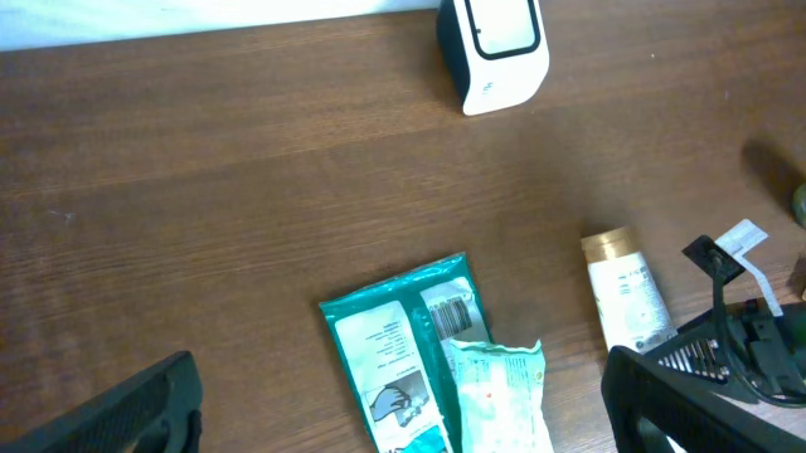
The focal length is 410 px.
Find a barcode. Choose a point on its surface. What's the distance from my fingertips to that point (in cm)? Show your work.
Where the fingertips would meet: pixel (400, 372), depth ≈ 9.5 cm
Barcode: pixel (448, 312), depth ≈ 36.7 cm
Ahead = object depth − fingertip depth = 36.7 − 9.5 = 27.2 cm
Right of the fingertips ≈ 4.1 cm
Down from the fingertips ≈ 4.3 cm
Straight-line distance = √(ahead² + right² + down²) = √(27.2² + 4.1² + 4.3²) = 27.8 cm
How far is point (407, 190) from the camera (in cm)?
41.0
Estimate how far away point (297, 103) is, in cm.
41.2
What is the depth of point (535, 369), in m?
0.342
